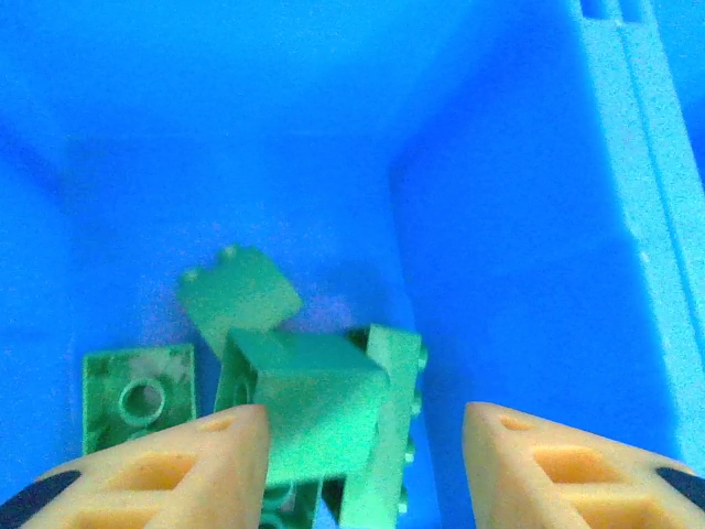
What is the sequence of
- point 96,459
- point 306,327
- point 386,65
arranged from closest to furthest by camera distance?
point 96,459, point 386,65, point 306,327

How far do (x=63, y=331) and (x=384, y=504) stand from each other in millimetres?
119

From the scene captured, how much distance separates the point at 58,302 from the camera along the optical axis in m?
0.142

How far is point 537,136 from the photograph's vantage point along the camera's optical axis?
0.334 feet

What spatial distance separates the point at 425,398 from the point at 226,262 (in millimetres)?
91

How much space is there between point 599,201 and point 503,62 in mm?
47

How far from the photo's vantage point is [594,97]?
0.283ft

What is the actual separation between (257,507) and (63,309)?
103 millimetres

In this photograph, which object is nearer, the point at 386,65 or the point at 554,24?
the point at 554,24

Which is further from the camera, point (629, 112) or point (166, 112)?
point (166, 112)

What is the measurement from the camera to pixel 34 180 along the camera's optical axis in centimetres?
13.5

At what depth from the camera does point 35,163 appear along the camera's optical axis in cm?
13.6

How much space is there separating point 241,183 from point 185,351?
6.8cm

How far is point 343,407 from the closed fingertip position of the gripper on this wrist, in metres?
0.023

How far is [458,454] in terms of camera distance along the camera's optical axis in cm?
14.8

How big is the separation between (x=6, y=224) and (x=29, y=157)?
27mm

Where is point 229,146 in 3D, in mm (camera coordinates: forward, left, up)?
(169, 50, 47)

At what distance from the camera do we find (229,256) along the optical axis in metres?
0.146

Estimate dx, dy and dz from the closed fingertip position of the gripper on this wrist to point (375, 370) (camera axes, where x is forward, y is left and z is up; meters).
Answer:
(0.027, -0.003, 0.006)

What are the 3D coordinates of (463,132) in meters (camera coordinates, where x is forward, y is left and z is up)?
(0.131, -0.032, 0.040)

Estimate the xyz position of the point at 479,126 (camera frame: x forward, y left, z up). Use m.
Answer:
(0.123, -0.035, 0.040)

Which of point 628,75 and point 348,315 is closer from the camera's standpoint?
point 628,75

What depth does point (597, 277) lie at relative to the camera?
0.090 meters

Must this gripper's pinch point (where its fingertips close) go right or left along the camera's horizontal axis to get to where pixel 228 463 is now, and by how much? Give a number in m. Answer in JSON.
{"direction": "left", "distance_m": 0.022}

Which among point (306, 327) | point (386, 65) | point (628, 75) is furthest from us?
point (306, 327)

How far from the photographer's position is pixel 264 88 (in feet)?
0.472

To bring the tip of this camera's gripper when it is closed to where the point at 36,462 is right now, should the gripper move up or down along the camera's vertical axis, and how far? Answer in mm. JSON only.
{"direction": "down", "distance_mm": 21}
